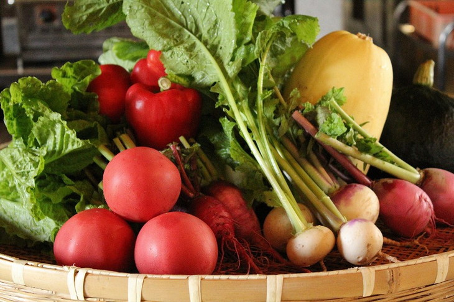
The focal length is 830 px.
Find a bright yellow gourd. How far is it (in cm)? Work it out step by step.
Location: (349, 75)
Opposite edges: (306, 53), (389, 101)
Size in the image = √((389 − 306)² + (101 − 53)²) = 96 px
Real size ≈ 11.0 cm
Depth = focal length × real size / size in the image = 830 × 11.0 / 96 = 95.1 cm
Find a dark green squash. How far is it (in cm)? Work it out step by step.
Location: (421, 123)
Opposite edges: (418, 68), (426, 167)
Size in the image = √((426 − 418)² + (167 − 68)²) = 99 px
Real size ≈ 11.9 cm
Depth = focal length × real size / size in the image = 830 × 11.9 / 99 = 99.8 cm
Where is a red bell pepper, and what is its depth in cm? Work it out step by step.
Location: (162, 114)
Opposite edges: (125, 113), (200, 115)
Size in the image = √((200 − 125)² + (115 − 113)²) = 75 px
Real size ≈ 8.2 cm
Depth = focal length × real size / size in the image = 830 × 8.2 / 75 = 90.7 cm
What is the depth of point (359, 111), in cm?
94.0
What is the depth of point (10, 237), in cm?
86.3
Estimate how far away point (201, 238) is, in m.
0.754
